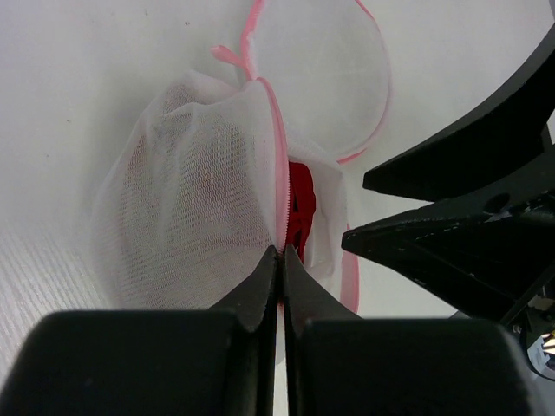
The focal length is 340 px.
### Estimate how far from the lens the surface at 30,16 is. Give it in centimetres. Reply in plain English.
Estimated at 21.6cm.

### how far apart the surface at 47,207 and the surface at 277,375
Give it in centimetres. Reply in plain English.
Roughly 20.7cm in a straight line.

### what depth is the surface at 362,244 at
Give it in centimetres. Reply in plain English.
About 17.1cm from the camera.

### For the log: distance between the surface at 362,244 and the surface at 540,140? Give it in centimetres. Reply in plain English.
The distance is about 9.7cm.

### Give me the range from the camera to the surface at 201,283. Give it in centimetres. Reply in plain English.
17.9cm.

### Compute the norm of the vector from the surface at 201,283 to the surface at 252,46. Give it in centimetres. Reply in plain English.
The distance is about 20.6cm.

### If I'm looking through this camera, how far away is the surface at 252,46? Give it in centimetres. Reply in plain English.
Roughly 28.4cm from the viewpoint.

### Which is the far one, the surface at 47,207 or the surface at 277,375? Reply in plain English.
The surface at 47,207, I'd say.

